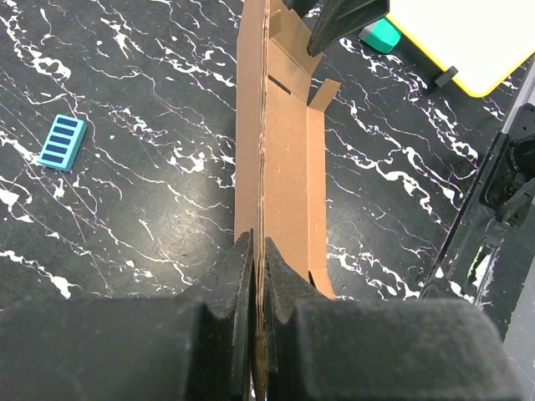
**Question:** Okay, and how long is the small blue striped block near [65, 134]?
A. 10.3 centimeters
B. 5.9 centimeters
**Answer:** B. 5.9 centimeters

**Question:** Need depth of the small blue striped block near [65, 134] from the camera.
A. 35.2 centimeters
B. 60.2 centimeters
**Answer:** A. 35.2 centimeters

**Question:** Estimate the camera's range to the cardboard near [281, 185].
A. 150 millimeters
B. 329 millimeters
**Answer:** B. 329 millimeters

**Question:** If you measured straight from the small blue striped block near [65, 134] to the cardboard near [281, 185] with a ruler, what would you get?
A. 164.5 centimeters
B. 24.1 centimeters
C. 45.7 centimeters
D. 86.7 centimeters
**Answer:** B. 24.1 centimeters

